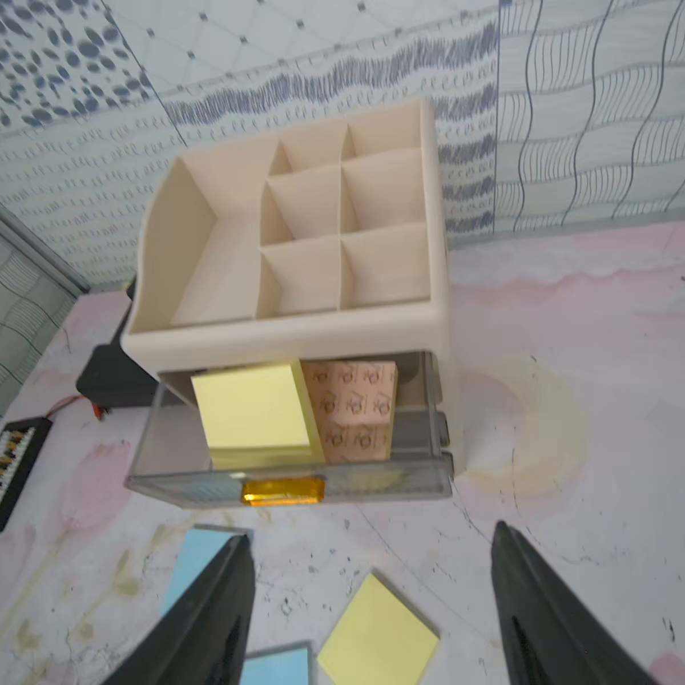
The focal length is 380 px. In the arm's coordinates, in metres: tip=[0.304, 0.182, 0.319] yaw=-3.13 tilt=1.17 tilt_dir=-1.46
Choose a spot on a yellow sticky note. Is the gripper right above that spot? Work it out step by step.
Yellow sticky note: pixel (251, 409)
Where the gripper would land: (455, 644)
Error right in the image ≈ -0.098 m
Error up in the image ≈ 0.099 m
Image right, in the arm's axes = (cos(yaw), sin(yaw)) = (cos(-3.13), sin(-3.13)) = (-1.000, -0.012)
Image up, in the arm's axes = (-sin(yaw), cos(yaw)) = (0.012, -1.000)
Move = error right * image right + error up * image up = -0.098 * (-1.000, -0.012) + 0.099 * (0.012, -1.000) = (0.099, -0.098) m
Target = tip + move = (0.304, 0.182) + (0.099, -0.098) = (0.403, 0.084) m
Distance to move = sqrt(0.099^2 + (-0.098)^2) = 0.139 m
Lined up (within 0.02 m)? 0.139 >= 0.02, so no
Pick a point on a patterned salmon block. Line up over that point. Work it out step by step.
Patterned salmon block: pixel (357, 409)
Where the gripper would land: (455, 644)
Error right in the image ≈ -0.041 m
Error up in the image ≈ 0.113 m
Image right, in the arm's axes = (cos(yaw), sin(yaw)) = (cos(-3.13), sin(-3.13)) = (-1.000, -0.012)
Image up, in the arm's axes = (-sin(yaw), cos(yaw)) = (0.012, -1.000)
Move = error right * image right + error up * image up = -0.041 * (-1.000, -0.012) + 0.113 * (0.012, -1.000) = (0.042, -0.113) m
Target = tip + move = (0.304, 0.182) + (0.042, -0.113) = (0.346, 0.069) m
Distance to move = sqrt(0.042^2 + (-0.113)^2) = 0.121 m
Lined up before the move (within 0.02 m)? 0.121 >= 0.02, so no
